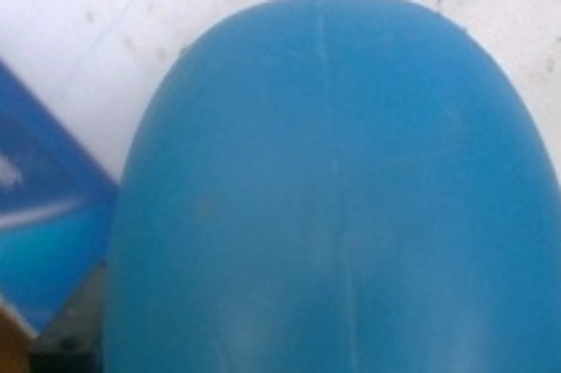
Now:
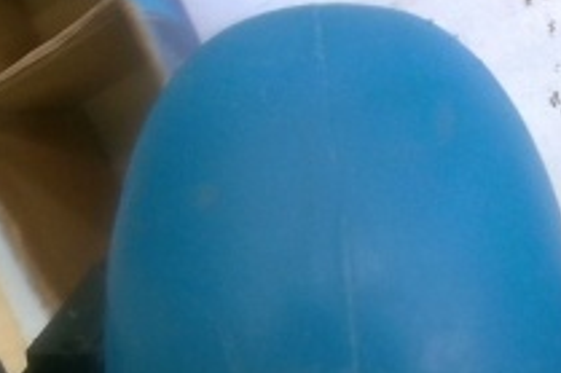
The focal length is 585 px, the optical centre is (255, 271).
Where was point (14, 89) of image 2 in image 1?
out of view
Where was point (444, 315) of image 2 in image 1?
moved
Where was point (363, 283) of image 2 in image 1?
moved
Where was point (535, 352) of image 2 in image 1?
moved
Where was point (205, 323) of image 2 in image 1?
moved
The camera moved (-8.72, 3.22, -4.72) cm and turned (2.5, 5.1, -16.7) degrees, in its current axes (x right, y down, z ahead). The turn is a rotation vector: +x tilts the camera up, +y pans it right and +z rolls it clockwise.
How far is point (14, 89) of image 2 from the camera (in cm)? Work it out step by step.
Same point in image 1: out of view, so can't triangulate
Estimated depth ≈ 26.9 cm
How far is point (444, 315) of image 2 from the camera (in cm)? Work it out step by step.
Same point in image 1: it moved, so can't triangulate
Estimated depth ≈ 6.5 cm
